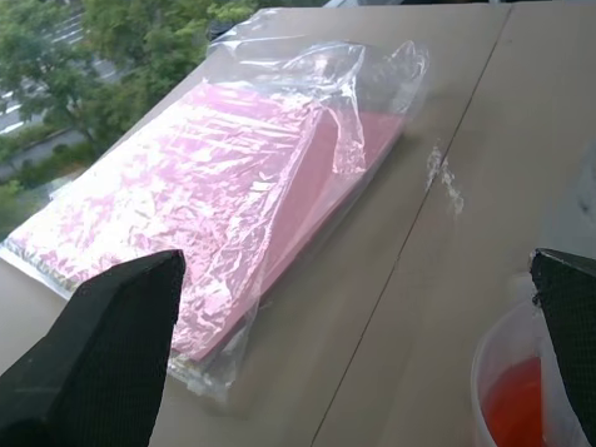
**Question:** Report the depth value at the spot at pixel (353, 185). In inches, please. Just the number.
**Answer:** 14.7

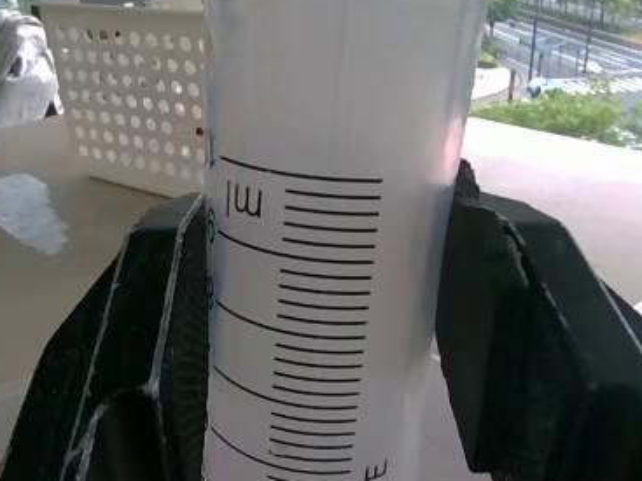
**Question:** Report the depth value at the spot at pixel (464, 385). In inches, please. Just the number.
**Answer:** 3.5

